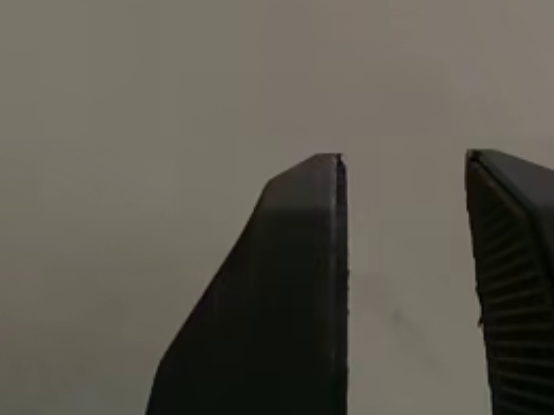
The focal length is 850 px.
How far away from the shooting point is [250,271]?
0.07 meters

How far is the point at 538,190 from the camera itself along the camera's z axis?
80 mm

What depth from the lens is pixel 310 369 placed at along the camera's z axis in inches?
2.54

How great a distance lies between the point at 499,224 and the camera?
0.272 feet

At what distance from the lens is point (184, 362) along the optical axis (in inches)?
2.63

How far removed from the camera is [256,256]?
0.245 ft

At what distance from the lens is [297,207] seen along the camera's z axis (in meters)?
0.08

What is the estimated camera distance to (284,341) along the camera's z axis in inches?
2.64
